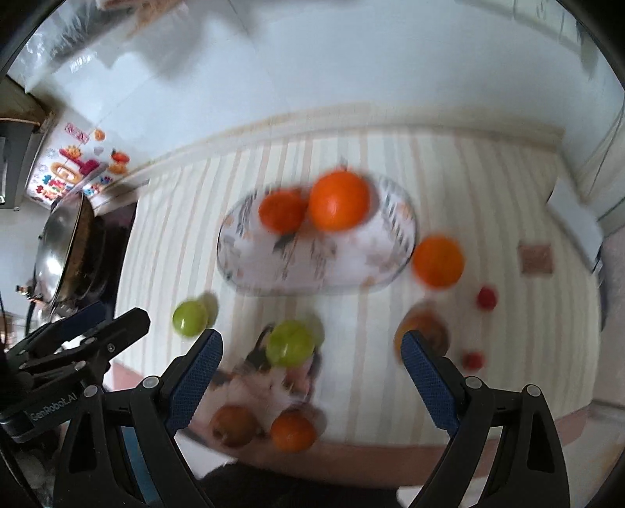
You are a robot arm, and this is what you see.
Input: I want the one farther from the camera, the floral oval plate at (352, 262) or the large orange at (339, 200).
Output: the floral oval plate
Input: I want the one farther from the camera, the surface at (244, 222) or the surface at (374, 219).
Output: the surface at (244, 222)
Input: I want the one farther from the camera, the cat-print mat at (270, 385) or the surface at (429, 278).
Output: the cat-print mat at (270, 385)
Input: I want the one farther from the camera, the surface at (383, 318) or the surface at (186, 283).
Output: the surface at (186, 283)
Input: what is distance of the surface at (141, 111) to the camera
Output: approximately 307 mm
